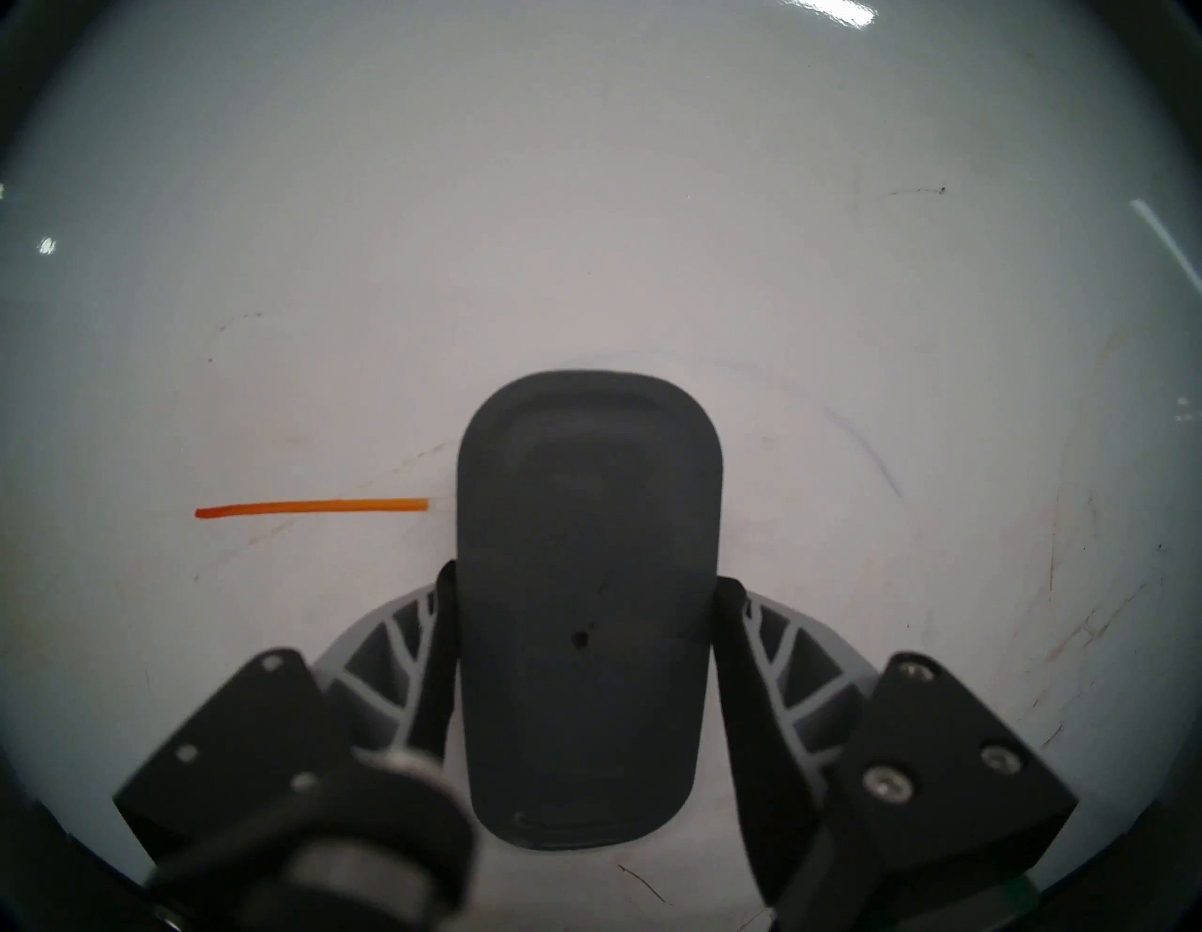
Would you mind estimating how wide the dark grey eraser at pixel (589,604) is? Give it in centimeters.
Roughly 5.7 cm
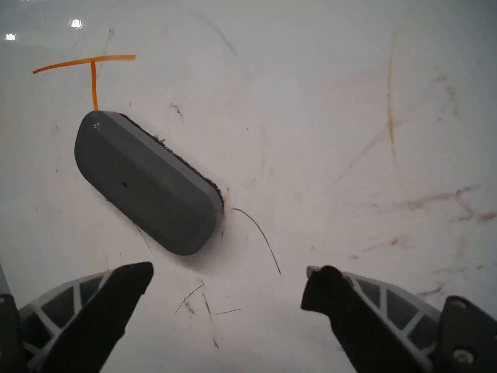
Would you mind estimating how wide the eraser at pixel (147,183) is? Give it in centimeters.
Roughly 5.8 cm
